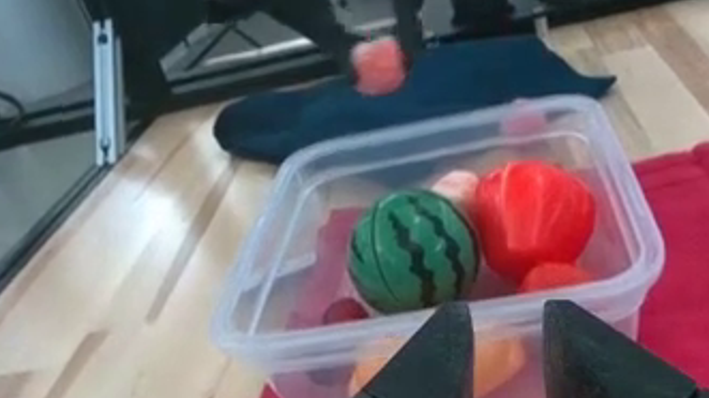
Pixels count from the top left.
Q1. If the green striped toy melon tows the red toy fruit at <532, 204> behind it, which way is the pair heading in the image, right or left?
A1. left

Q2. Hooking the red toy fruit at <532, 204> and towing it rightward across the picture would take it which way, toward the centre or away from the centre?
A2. away from the centre

